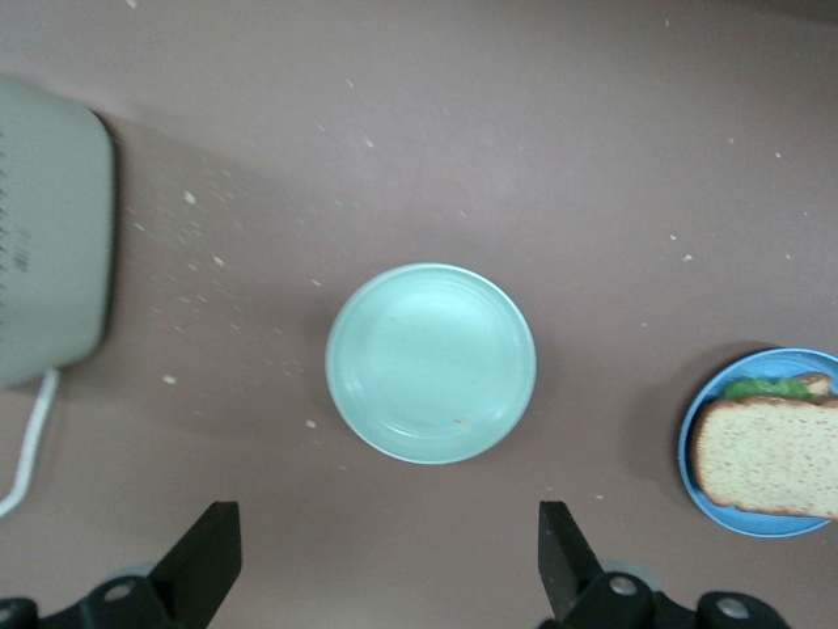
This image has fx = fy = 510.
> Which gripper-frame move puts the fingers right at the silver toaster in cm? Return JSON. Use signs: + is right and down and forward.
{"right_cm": -28.9, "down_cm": -9.7, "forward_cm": 24.3}
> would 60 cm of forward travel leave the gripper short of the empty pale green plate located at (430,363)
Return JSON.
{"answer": false}
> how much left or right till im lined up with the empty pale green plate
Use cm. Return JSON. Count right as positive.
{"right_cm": 1.6}
